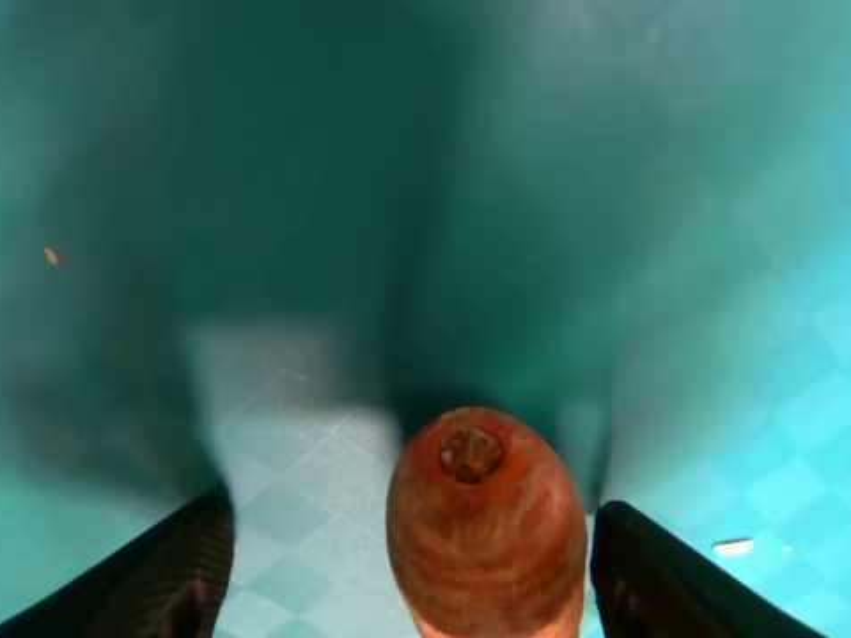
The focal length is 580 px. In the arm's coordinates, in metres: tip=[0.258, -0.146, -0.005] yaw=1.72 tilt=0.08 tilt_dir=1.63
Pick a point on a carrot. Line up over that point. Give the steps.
Carrot: at (486, 521)
Spot straight below the gripper: (407, 507)
Error right in the image ≈ 0.009 m
Error up in the image ≈ 0.018 m (measured in the arm's xy plane; from this camera angle, the point appears below the landing spot)
Image right, in the arm's axes = (cos(yaw), sin(yaw)) = (cos(1.72), sin(1.72)) = (-0.149, 0.989)
Image up, in the arm's axes = (-sin(yaw), cos(yaw)) = (-0.989, -0.149)
Move = error right × image right + error up × image up = 0.009 × (-0.149, 0.989) + 0.018 × (-0.989, -0.149) = (-0.019, 0.006) m
Goal = tip + move = (0.258, -0.146) + (-0.019, 0.006) = (0.239, -0.140) m
Length of the move = √((-0.019)² + 0.006²) = 0.01992 m
Lined up already (within 0.02 m)? 0.01992 < 0.02, so yes
